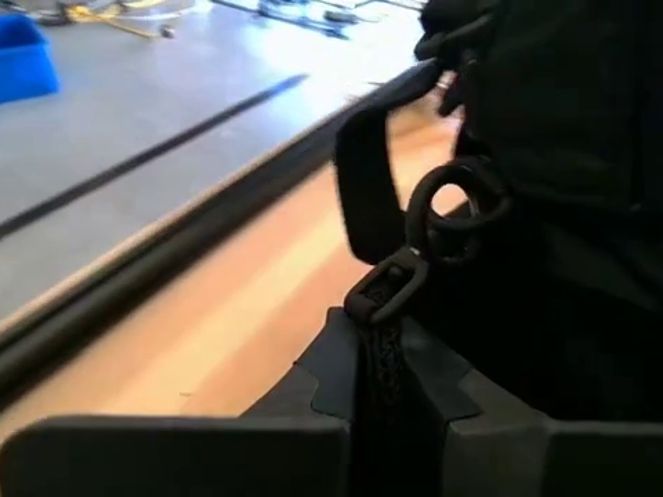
<question>Which sits further from the lens, the spot at pixel [373, 351] or the spot at pixel [307, 218]?</question>
<answer>The farther one is the spot at pixel [307, 218].</answer>
<question>Please report the distance between the lens and the spot at pixel [116, 423]. I need it in m.</question>
<answer>About 0.035 m from the camera.</answer>
<question>So how far away from us is the spot at pixel [265, 402] in this picture? I need it in m.</question>
<answer>The depth is 0.062 m.</answer>
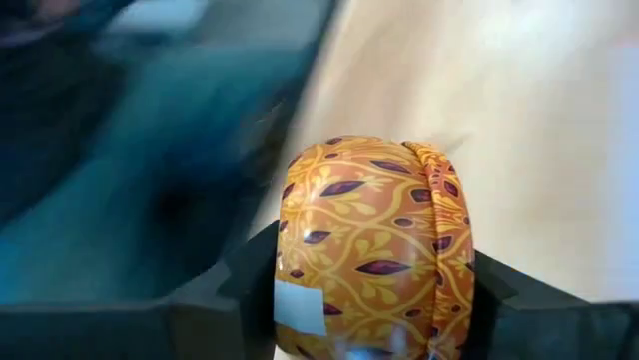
<question>Which sits further from the lens, the patterned tin @ [365, 240] or the spot at pixel [518, 128]?</question>
<answer>The farther one is the spot at pixel [518, 128].</answer>
<question>Please report the distance between the lens and the spot at pixel [410, 299]. I need it in m.</question>
<answer>About 0.062 m from the camera.</answer>
<question>So how far away from us is the spot at pixel [431, 329] in this picture? I need it in m.</question>
<answer>The depth is 0.063 m.</answer>
